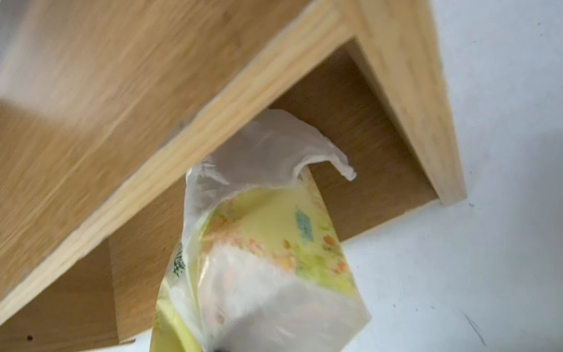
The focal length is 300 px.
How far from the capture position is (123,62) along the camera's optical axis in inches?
3.00

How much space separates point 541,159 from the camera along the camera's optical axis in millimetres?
179

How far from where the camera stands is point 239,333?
0.307ft

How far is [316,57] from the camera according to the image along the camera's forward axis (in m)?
0.053

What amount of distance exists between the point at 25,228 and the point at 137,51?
80 mm

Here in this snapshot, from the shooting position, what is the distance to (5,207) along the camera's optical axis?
113mm

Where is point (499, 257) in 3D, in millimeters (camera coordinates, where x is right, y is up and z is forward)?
(105, -39, 175)

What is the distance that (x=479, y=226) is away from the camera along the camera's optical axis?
0.182 meters

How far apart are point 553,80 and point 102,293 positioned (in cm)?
37.4

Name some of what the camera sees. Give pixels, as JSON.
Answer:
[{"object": "yellow tissue pack", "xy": [274, 257]}]

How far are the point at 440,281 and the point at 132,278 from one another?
264 millimetres

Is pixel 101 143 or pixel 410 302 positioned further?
pixel 410 302

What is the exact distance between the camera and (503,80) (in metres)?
0.195

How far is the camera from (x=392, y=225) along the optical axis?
0.201 m

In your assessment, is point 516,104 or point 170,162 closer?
point 170,162

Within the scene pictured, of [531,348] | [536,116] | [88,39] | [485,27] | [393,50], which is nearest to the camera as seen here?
[393,50]

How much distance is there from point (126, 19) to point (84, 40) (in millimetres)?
26

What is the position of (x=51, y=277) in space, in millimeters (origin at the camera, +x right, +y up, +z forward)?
(-81, -33, 90)
